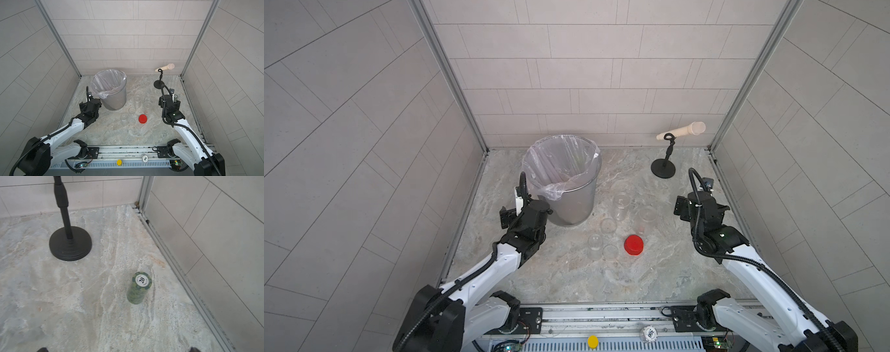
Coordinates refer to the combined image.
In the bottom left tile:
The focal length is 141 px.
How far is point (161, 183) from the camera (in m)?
0.441
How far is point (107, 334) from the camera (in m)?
0.282
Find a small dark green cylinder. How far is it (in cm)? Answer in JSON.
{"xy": [138, 288], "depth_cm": 27.0}
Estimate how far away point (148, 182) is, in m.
0.479
